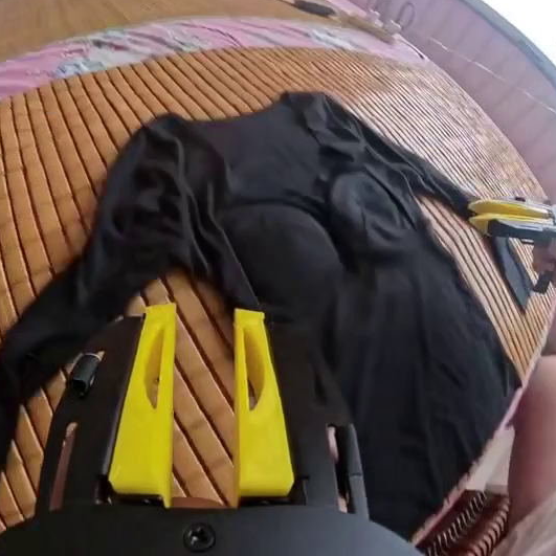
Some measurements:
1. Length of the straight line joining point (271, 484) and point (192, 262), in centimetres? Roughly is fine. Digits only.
23
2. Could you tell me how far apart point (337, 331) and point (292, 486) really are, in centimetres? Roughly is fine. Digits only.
23
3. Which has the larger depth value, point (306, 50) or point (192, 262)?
point (306, 50)
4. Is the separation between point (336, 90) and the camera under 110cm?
yes
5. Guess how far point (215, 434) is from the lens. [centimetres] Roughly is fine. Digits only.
22
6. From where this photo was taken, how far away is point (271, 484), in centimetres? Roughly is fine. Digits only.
6
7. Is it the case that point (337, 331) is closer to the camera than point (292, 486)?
no
